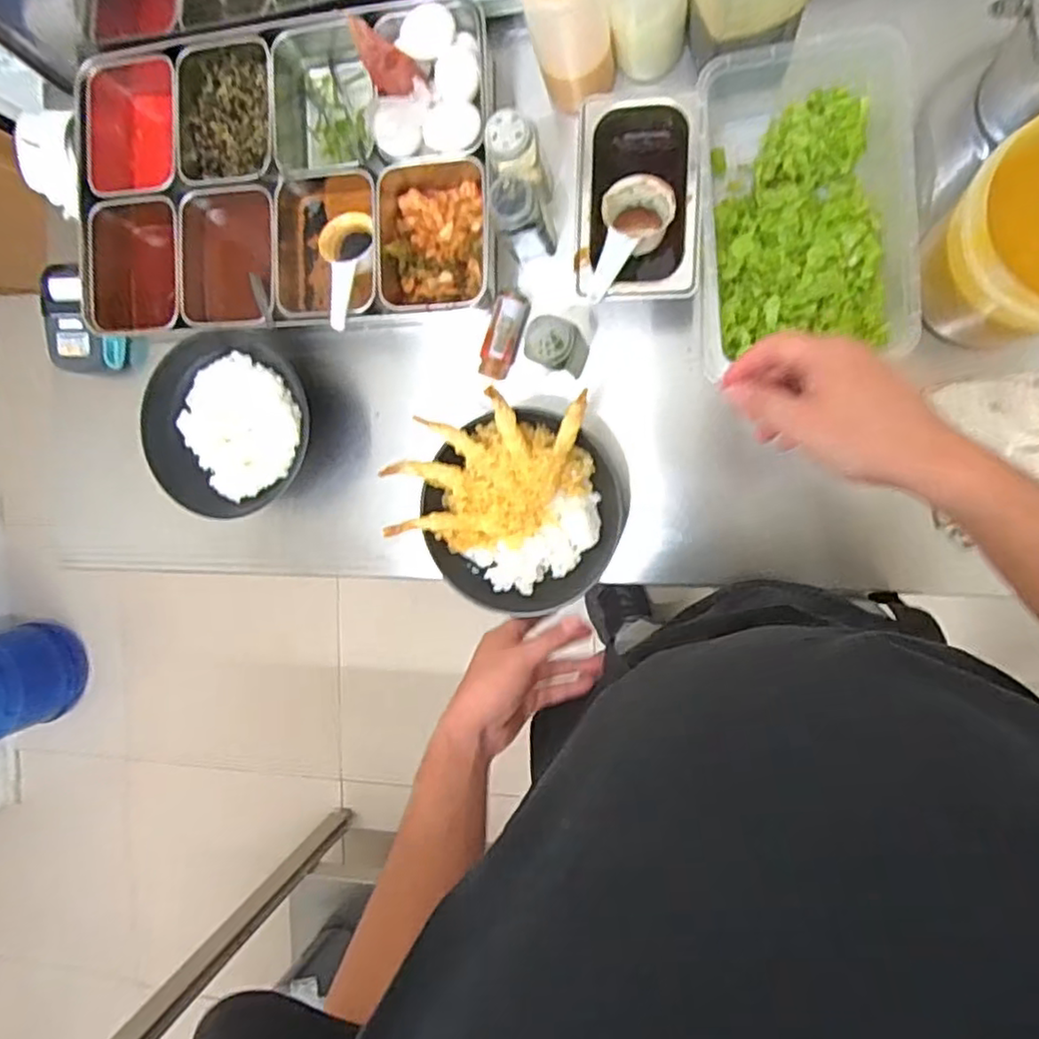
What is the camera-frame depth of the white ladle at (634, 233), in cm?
59.5
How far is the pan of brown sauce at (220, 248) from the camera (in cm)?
68.0
